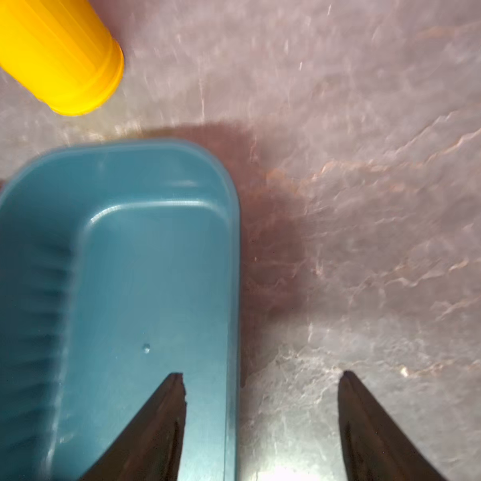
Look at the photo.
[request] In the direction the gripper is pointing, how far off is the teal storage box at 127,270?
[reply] 11.8 cm
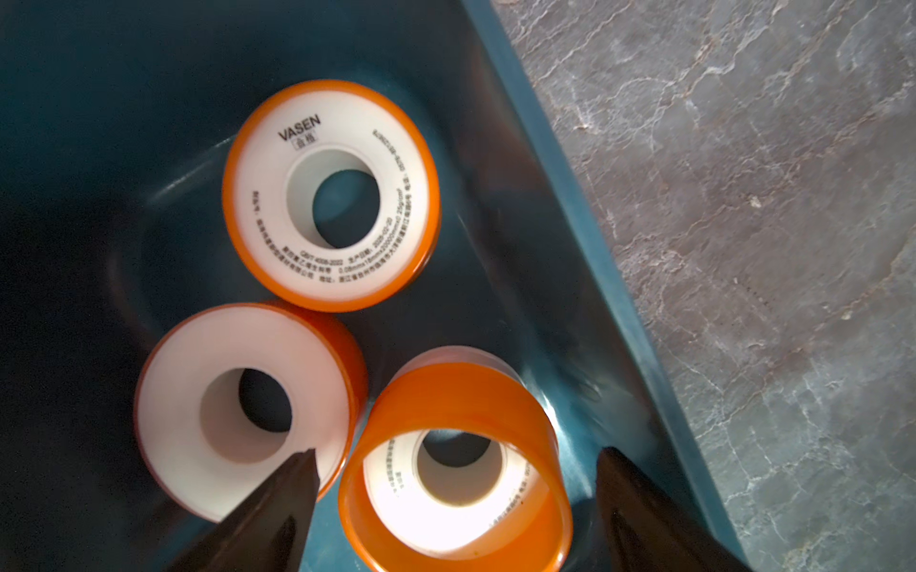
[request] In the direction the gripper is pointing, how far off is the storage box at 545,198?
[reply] 1.2 cm
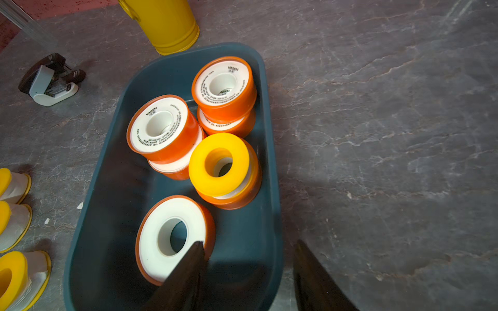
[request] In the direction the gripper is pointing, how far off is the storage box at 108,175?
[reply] 7.7 cm
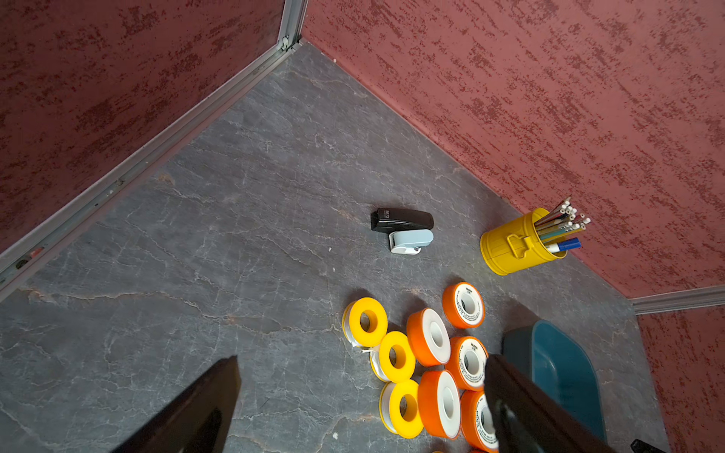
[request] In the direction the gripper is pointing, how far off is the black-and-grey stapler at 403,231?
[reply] 31.2 cm
